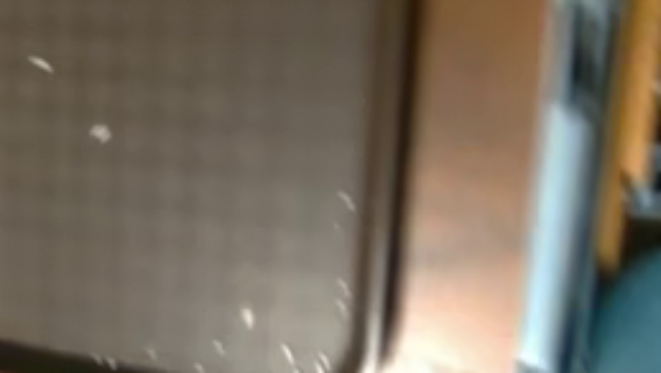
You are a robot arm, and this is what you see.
Input: camera to point x=248, y=203 distance pls
Use mm. Number only.
Output: 333
Input: depth of point x=310, y=325
Use mm. Number only.
Output: 332
Input: Which object lies further away from the lens, point x=460, y=200 or point x=621, y=192?
Output: point x=460, y=200
Input: Which is further into the scene, point x=141, y=24 or point x=649, y=210?
Output: point x=141, y=24
